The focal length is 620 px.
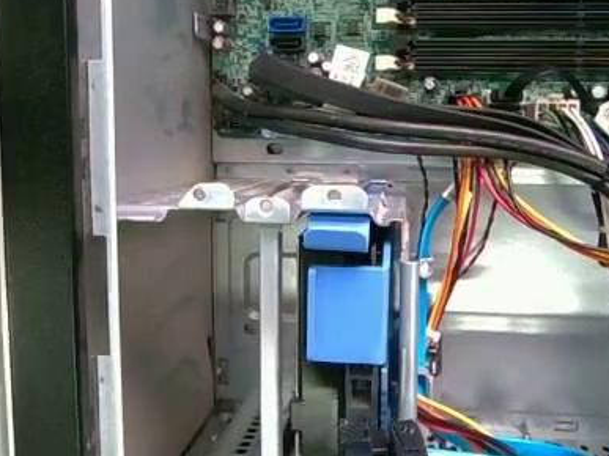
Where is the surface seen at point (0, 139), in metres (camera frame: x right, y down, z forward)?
(-0.076, -0.022, 0.159)

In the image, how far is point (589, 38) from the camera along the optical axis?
27.1 cm

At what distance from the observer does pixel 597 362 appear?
1.027 ft

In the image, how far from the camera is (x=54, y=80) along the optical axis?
0.506ft

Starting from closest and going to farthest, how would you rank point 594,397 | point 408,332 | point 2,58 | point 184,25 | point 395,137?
1. point 2,58
2. point 408,332
3. point 395,137
4. point 184,25
5. point 594,397

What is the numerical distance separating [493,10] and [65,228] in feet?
0.700

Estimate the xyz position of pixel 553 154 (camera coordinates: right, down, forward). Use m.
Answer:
(0.093, -0.027, 0.227)

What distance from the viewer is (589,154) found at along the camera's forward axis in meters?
0.227

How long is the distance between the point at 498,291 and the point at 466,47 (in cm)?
12.4

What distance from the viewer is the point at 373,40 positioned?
0.955 feet

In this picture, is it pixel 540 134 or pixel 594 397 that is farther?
pixel 594 397

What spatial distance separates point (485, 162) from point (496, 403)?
149mm

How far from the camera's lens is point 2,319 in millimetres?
365

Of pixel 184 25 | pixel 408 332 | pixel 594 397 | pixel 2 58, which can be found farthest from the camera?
pixel 594 397

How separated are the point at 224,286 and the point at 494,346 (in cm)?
14.5

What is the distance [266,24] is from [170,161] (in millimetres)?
84

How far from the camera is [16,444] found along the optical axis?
169mm

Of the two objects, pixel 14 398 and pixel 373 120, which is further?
pixel 373 120

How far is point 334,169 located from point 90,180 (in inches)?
6.60

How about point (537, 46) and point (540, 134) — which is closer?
point (540, 134)

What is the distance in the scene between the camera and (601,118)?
0.266 meters

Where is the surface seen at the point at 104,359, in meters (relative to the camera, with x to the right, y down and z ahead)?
(-0.052, 0.035, 0.169)

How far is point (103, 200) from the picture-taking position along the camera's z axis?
0.535 ft
